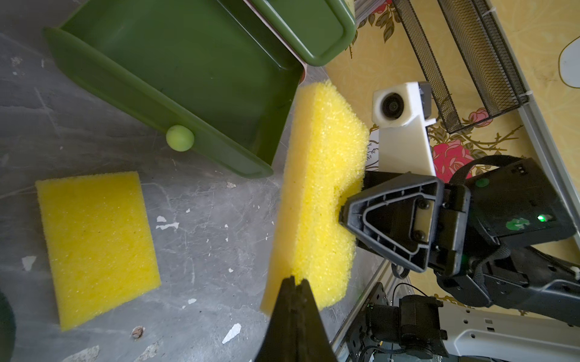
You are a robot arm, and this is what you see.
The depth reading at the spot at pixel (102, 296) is 17.4cm.
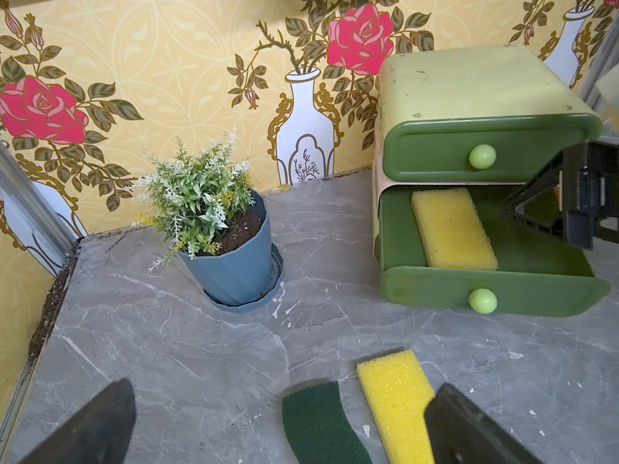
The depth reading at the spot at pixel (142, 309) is 46.3cm.
